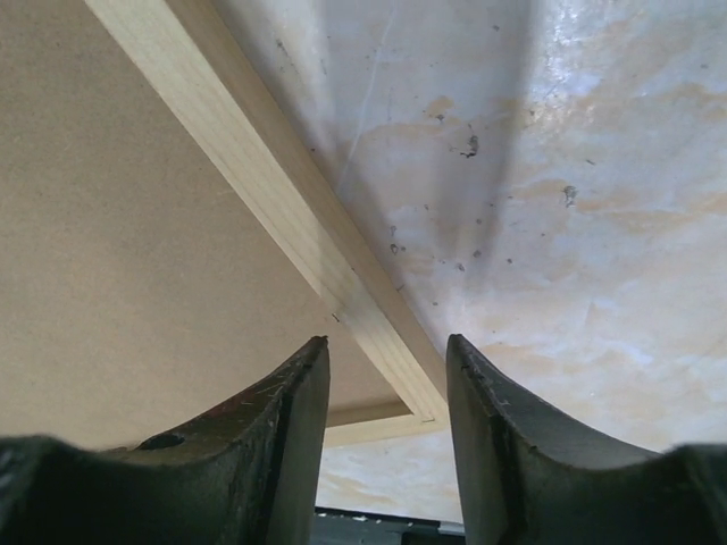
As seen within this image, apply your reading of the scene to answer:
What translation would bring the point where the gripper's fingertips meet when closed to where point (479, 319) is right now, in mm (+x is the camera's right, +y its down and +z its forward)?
(33, -5, 17)

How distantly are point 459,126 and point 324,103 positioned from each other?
3.3 centimetres

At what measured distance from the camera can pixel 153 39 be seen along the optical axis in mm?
100

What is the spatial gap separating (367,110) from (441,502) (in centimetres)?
24.0

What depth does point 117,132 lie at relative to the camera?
0.130 meters

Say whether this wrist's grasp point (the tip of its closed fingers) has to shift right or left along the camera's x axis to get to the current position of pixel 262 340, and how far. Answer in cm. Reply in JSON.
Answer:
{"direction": "left", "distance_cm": 4.3}

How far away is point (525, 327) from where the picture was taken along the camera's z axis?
16.5cm

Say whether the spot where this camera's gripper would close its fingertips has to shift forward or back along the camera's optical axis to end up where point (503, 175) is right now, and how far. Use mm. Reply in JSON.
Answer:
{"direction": "back", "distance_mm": 23}

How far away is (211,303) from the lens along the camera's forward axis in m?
0.170

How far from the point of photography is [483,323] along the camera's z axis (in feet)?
0.548

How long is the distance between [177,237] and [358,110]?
0.069m

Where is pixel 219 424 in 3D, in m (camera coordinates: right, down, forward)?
(-0.024, 0.025, 0.083)

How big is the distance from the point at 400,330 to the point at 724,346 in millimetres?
112

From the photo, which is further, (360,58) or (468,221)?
(468,221)

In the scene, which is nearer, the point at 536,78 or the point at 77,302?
the point at 536,78

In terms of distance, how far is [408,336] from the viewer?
16.1 centimetres

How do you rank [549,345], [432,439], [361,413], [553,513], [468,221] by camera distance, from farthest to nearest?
[432,439]
[361,413]
[549,345]
[468,221]
[553,513]

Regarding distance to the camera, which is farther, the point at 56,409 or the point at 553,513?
the point at 56,409

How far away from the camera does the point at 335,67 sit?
0.113m

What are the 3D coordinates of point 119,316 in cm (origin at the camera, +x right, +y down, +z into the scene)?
(-8.7, 1.6, 18.2)

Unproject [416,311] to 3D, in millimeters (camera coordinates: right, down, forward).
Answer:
(18, 13, 167)

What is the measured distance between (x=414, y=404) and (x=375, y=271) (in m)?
0.061

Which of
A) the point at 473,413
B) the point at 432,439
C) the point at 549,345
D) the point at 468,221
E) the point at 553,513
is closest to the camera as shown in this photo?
the point at 553,513

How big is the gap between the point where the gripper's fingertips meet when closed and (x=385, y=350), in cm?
1.3

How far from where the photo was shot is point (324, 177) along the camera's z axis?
5.31 inches

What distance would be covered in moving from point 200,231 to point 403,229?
6.0 cm

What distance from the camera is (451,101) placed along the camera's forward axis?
4.50 inches
